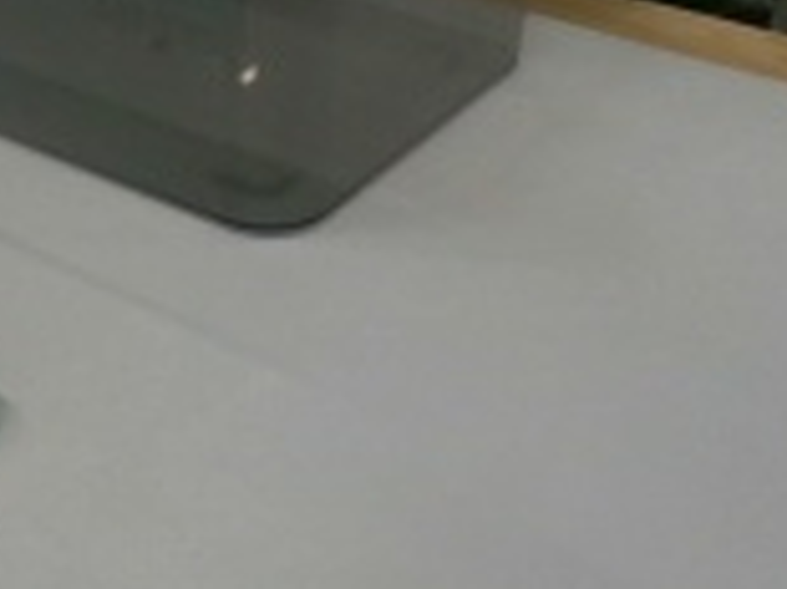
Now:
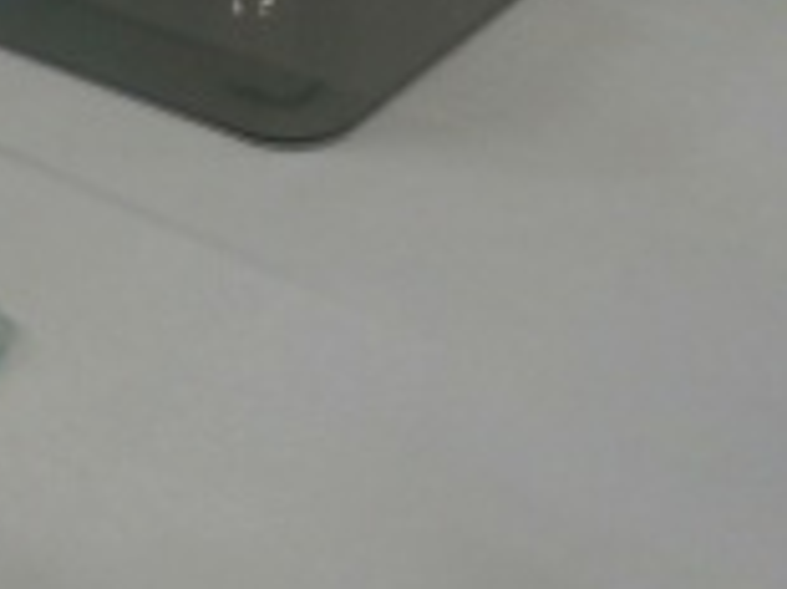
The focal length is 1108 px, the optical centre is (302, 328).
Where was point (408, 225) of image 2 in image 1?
[380, 308]
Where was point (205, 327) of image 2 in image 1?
[187, 404]
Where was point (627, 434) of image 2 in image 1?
[581, 507]
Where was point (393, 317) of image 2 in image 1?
[364, 395]
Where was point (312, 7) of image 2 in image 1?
[290, 103]
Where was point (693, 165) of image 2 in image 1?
[648, 250]
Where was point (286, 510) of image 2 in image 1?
[261, 579]
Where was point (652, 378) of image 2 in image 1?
[606, 454]
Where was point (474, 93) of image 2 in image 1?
[444, 181]
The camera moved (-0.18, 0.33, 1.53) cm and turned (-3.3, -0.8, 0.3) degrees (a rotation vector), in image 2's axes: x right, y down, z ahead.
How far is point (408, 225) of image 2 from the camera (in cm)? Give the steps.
Same point in image 1: (380, 308)
Lens distortion: small
With the camera's turn undone = (380, 308) rotated by (3.3, 0.8, -0.3) degrees = (396, 244)
Parallax in y = 244 - 225 = 19 px
Pixels from centre = 244 - 328 = -84 px
Depth = (focal length * move down - pixels from centre * move ahead) / parallax = (1108 * 0.33 - (-84) * 1.53) / 19 = (365.64 - (-128.52)) / 19 = 494.16 / 19 = 26.0 cm
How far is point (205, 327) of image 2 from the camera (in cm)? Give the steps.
Same point in image 1: (187, 404)
Lens distortion: small
With the camera's turn undone = (187, 404) rotated by (3.3, 0.8, -0.3) degrees = (203, 341)
Parallax in y = 341 - 327 = 14 px
Pixels from centre = 341 - 328 = 13 px
Depth = (focal length * move down - pixels from centre * move ahead) / parallax = (1108 * 0.33 - 13 * 1.53) / 14 = (365.64 - 19.89) / 14 = 345.75 / 14 = 24.7 cm
